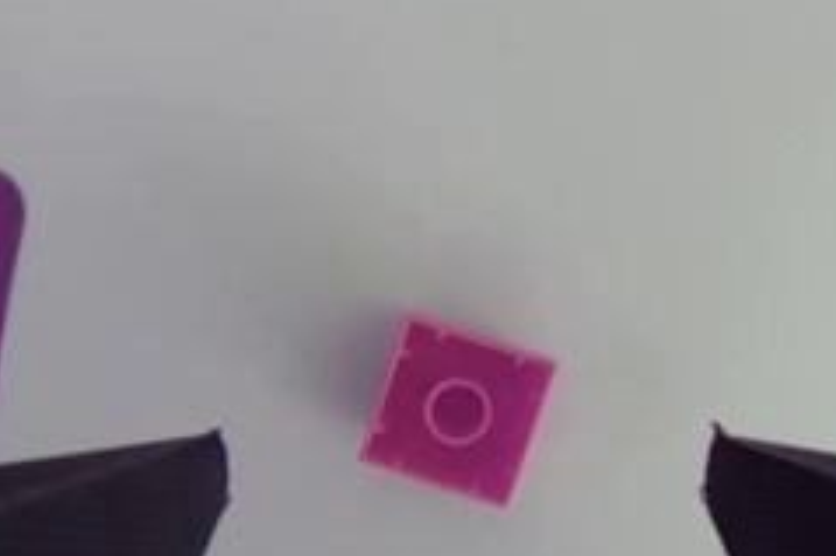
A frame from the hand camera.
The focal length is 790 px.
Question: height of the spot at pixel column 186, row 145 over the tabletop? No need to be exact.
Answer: 0.00m.

